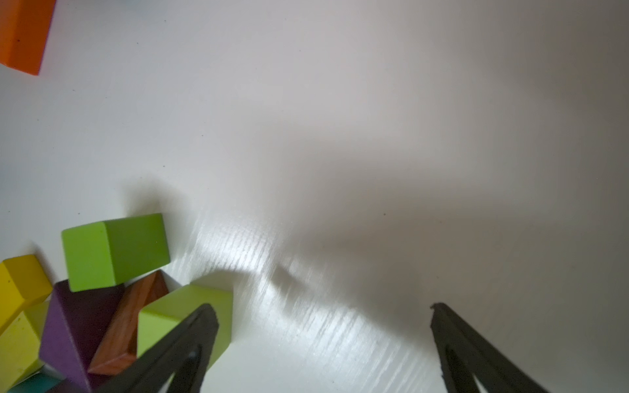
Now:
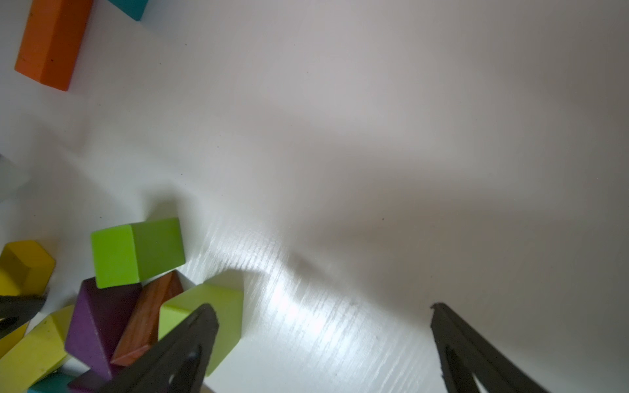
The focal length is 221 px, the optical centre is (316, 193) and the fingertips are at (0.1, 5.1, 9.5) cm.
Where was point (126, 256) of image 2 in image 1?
[101, 256]
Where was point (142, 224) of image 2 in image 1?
[119, 221]
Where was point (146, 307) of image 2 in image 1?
[128, 311]
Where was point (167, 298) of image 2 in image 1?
[150, 301]
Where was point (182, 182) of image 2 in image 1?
[165, 175]
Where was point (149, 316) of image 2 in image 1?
[130, 321]
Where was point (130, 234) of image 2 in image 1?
[104, 232]
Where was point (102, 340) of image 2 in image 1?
[78, 348]
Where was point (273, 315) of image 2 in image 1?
[264, 318]
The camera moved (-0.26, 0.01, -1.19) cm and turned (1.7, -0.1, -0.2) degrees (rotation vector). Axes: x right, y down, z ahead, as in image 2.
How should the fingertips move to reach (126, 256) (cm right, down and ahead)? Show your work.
Match in image 1: (101, 256)
Lens distortion: small
Corrected for the turn = (101, 256) rotated by (-1.7, 0.1, 0.2) degrees = (100, 262)
Shift in x = 100 − 126 = -26 px
Pixels from centre = 100 − 316 = -216 px
Depth = (focal length × move right − pixels from centre × move ahead) ÷ shift = (221 × (-0.26) − (-216) × (-1.19)) ÷ (-26) = (-57.46 − 257.04) ÷ (-26) = -314.5 ÷ (-26) = 12.1 cm
Right of the camera ≈ -10.5 cm
Down from the camera ≈ 3.2 cm
From the fingertips = (right, down, depth) − fingertips = (-10.5, 3.2, 12.1) − (0.1, 5.1, 9.5) = (-10.6, -1.9, 2.6) cm
Between the fingers? no
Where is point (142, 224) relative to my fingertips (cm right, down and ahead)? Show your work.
Match in image 1: (119, 221)
Lens distortion: small
Corrected for the turn = (119, 221) rotated by (-1.7, 0.1, 0.2) degrees = (119, 227)
Shift in x = 119 − 142 = -23 px
Pixels from centre = 119 − 316 = -197 px
Depth = (focal length × move right − pixels from centre × move ahead) ÷ shift = (221 × (-0.26) − (-197) × (-1.19)) ÷ (-23) = (-57.46 − 234.43) ÷ (-23) = -291.89 ÷ (-23) = 12.7 cm
Right of the camera = (x − centre x) × depth ÷ focal length = (142 − 316) × 12.7 ÷ 221 = -10.0 cm
Down from the camera = (y − centre y) × depth ÷ focal length = (224 − 193) × 12.7 ÷ 221 = 1.8 cm
From the fingertips = (right, down, depth) − fingertips = (-10.0, 1.8, 12.7) − (0.1, 5.1, 9.5) = (-10.1, -3.3, 3.2) cm
Between the fingers? no
